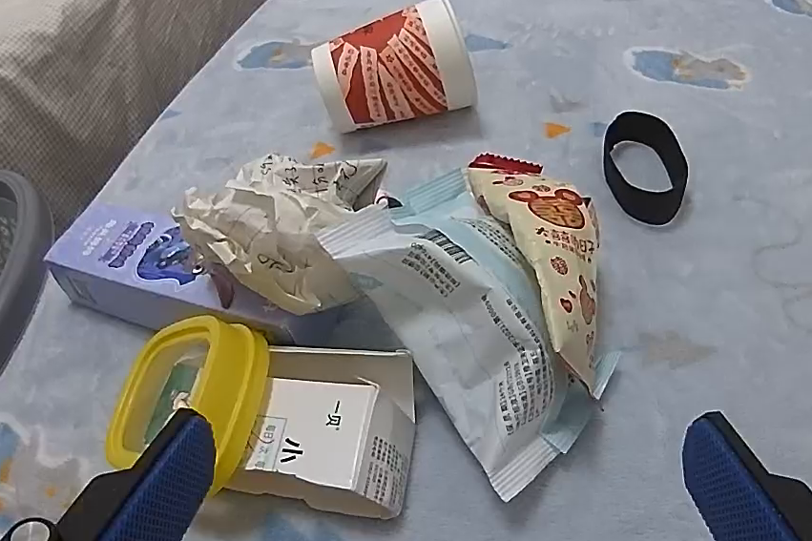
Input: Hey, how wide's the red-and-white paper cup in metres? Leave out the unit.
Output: 0.081
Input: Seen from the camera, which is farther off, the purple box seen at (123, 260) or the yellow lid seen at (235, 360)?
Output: purple box
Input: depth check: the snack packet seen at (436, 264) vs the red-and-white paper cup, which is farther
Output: red-and-white paper cup
